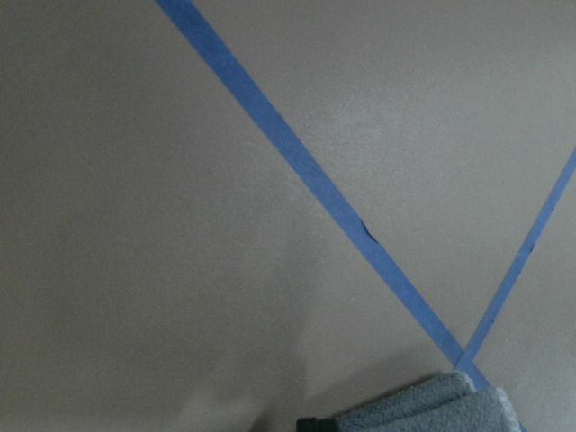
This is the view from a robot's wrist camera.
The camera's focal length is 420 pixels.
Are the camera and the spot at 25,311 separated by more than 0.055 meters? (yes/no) yes
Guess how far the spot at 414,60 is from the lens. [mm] I'd estimate 193 millimeters.
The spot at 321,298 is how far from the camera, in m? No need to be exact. 0.17 meters from the camera.
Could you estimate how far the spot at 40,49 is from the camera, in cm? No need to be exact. Around 12 centimeters.
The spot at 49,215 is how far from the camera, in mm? Close to 123 millimeters.
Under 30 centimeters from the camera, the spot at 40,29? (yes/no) yes
